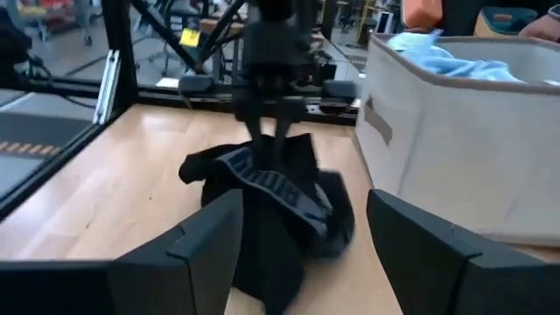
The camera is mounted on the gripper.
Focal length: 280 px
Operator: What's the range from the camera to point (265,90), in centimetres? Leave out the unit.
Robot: 27
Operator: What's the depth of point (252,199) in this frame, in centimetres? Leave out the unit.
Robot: 26
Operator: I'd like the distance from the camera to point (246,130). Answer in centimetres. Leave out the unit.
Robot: 57
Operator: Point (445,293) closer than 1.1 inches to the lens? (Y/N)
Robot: N.
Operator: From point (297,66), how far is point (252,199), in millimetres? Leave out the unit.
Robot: 130
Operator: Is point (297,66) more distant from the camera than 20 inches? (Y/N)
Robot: N.
